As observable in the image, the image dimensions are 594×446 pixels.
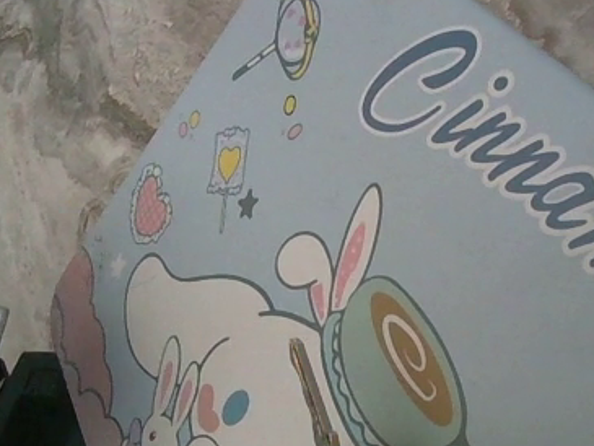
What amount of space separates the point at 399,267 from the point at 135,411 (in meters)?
0.079

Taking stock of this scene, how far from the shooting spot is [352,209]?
11.9 centimetres

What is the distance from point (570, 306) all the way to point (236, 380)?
0.069m

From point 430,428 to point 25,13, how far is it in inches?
16.97

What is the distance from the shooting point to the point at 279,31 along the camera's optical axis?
0.467 feet

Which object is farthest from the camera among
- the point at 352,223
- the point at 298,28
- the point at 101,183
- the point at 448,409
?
the point at 101,183

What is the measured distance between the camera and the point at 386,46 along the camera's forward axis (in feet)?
0.397

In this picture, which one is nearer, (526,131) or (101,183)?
(526,131)

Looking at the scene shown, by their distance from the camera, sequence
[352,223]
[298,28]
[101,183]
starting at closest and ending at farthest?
[352,223] → [298,28] → [101,183]

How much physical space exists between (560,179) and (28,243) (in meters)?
0.329

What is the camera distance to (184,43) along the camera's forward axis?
0.302 metres

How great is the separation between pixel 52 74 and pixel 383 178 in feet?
1.076

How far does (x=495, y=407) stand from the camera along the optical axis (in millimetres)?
91

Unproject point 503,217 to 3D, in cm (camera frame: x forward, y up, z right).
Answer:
(9.8, 0.1, 3.3)

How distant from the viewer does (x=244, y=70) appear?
14.8 cm

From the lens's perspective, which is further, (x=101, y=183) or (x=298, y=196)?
(x=101, y=183)

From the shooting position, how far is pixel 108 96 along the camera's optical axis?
0.340m

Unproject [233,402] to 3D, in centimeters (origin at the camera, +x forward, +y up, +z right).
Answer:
(12.9, -3.7, -1.3)

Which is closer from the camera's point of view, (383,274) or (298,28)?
(383,274)

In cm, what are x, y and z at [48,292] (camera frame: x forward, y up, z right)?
(33.8, -3.6, -12.8)

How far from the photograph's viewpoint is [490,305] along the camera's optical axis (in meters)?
0.096

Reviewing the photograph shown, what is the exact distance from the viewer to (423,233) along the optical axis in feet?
0.350
